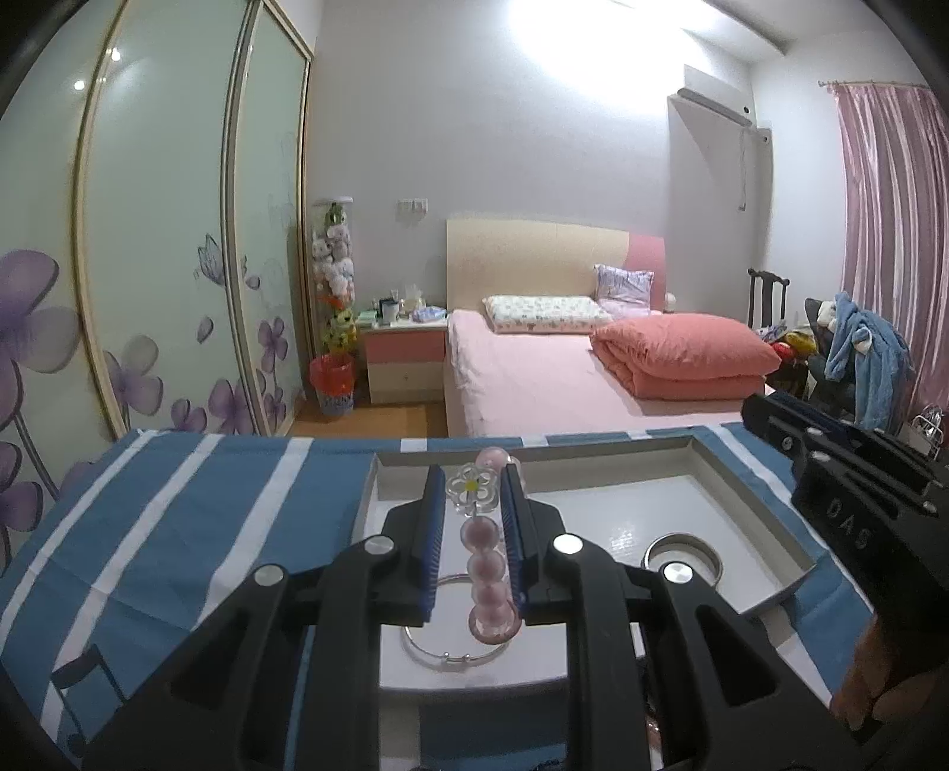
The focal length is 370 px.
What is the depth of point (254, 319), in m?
1.407
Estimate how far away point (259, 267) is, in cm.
141.5
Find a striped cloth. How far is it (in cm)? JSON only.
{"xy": [248, 499], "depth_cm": 28.1}
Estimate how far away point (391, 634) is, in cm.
18.0
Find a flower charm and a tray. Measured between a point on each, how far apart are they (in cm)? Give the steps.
Flower charm: pixel (473, 488), depth ≈ 12.0 cm
Tray: pixel (621, 496), depth ≈ 30.2 cm
Gap in the image plane ≈ 14.9 cm
Depth gap = 30.2 - 12.0 = 18.2 cm
Distance = √(gap in the image plane² + depth gap²) = √(14.9² + 18.2²) = 23.5 cm
